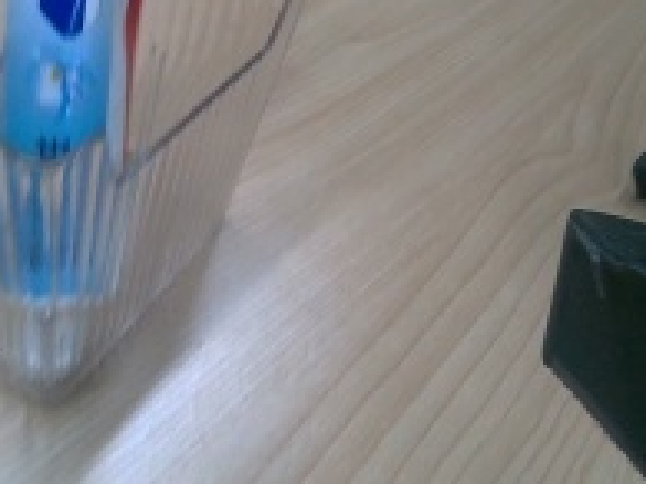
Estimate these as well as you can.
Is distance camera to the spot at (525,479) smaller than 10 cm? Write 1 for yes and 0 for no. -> 0
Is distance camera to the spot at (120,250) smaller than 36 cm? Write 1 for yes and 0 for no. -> 1
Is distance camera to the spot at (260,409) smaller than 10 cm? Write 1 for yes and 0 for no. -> 0
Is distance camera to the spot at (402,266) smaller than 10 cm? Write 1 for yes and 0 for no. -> 0
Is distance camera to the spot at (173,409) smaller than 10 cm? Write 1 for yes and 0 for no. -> 0
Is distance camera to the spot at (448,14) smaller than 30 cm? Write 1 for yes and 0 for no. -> 0
